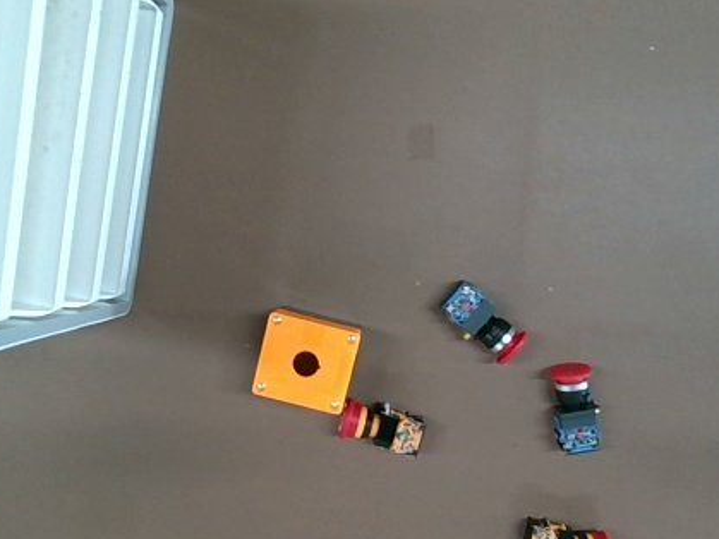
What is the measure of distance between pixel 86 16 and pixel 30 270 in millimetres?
168

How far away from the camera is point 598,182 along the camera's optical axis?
59.4cm

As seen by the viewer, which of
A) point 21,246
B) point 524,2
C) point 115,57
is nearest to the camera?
point 21,246

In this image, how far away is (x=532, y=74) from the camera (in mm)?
592

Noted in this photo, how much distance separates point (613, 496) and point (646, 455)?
0.05 meters

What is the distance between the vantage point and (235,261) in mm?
605

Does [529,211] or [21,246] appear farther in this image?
[529,211]

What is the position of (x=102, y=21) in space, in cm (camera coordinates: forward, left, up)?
(47.6, 17.8, 17.0)

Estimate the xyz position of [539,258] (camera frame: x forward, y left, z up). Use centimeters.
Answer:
(59.8, -16.1, 0.9)

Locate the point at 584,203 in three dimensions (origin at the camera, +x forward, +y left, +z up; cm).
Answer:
(59.5, -19.9, 5.8)

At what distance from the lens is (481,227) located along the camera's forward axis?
598 mm

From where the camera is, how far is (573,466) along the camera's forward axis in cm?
60.5

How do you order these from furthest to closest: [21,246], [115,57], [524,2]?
[524,2]
[115,57]
[21,246]

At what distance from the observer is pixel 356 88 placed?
596mm

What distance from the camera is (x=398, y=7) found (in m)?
0.59

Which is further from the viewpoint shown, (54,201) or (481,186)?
(481,186)

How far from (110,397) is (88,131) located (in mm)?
255

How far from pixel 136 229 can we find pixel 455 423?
336 mm

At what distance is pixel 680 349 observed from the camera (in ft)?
1.96

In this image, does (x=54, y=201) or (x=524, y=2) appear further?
(x=524, y=2)

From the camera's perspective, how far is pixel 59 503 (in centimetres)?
61.8

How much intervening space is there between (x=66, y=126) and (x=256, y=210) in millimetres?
190

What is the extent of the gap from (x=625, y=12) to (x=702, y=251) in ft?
0.71
